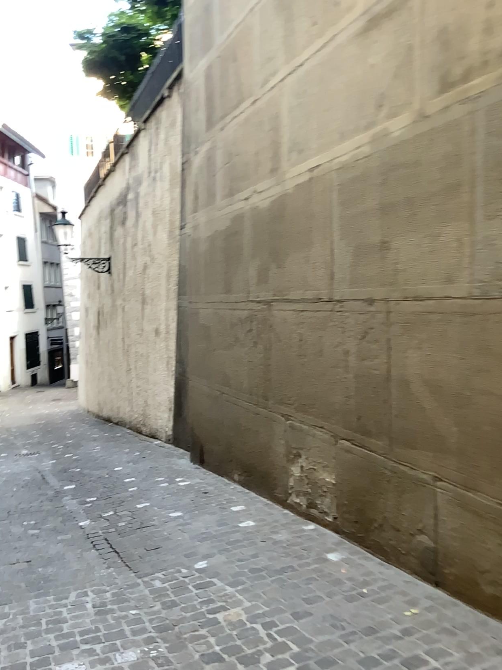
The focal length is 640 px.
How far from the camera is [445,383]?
313 cm

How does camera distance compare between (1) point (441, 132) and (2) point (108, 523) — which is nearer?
(1) point (441, 132)

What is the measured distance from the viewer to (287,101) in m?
4.70

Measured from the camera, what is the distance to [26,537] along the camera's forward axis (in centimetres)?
467

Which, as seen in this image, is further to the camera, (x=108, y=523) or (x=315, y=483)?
(x=108, y=523)

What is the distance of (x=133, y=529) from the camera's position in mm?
4707

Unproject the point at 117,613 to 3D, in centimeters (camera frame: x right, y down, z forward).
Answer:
(-67, 141, 329)

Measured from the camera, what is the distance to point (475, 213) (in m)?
2.86

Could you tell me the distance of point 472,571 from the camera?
2979 millimetres

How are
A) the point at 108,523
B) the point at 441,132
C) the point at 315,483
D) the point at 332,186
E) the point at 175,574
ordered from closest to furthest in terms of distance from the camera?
the point at 441,132
the point at 175,574
the point at 332,186
the point at 315,483
the point at 108,523

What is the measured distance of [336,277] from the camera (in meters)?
4.10

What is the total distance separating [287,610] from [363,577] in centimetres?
53

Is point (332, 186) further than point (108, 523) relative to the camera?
No

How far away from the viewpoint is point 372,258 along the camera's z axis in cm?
368

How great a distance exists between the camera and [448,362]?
122 inches

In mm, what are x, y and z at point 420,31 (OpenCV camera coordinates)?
(846, -1508, 3169)

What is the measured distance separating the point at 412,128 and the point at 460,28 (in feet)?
1.71

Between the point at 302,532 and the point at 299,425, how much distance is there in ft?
2.55

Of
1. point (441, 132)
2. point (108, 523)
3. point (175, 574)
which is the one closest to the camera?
point (441, 132)

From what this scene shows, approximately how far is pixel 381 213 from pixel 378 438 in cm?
129

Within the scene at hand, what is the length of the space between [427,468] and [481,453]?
445mm

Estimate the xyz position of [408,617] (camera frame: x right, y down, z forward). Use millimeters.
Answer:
(719, 1283, 2935)

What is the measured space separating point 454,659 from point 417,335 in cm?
149
